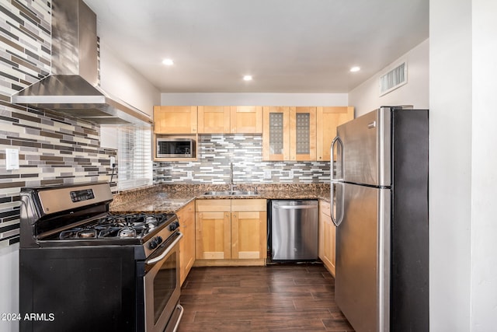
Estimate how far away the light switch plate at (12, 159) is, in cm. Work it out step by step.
Opposite edges: (12, 148), (12, 170)
Real span ≈ 11.6 cm
Span in the image = 170 - 148 = 22 px
Focal length ≈ 260 px
Depth = focal length * real span / span in the image = 260 * 11.6 / 22 = 137.1 cm
